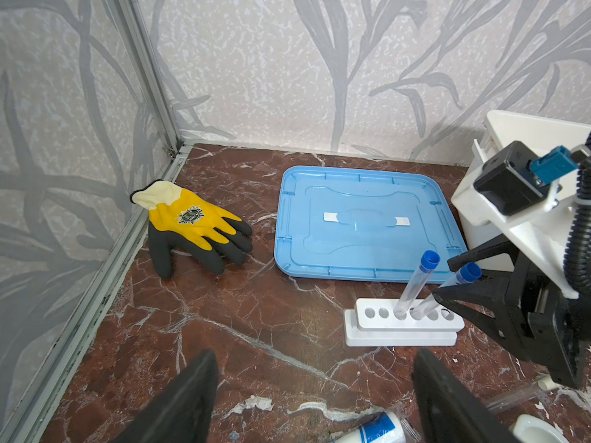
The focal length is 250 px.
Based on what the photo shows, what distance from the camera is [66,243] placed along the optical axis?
40.3cm

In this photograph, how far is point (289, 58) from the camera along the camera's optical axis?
504mm

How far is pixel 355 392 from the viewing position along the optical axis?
1.034 ft

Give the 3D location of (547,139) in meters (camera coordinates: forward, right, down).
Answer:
(0.422, 0.454, -0.138)

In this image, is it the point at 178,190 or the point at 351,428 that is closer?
the point at 351,428

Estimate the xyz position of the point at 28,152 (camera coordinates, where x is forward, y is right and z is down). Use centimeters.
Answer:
(34.6, -33.2, -8.1)

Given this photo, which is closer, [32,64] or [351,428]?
[351,428]

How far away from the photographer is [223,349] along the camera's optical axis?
1.131 feet

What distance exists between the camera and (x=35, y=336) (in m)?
0.369

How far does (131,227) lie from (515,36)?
2.624ft

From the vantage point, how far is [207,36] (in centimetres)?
49.0

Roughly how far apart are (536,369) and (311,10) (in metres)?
0.632

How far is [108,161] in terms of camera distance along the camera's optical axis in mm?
470

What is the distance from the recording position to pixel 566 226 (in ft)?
0.475

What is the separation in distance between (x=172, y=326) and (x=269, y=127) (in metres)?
0.439

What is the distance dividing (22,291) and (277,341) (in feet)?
1.067

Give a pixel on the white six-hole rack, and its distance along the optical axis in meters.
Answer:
[401, 327], 0.315 meters

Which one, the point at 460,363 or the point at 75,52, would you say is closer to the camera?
the point at 460,363
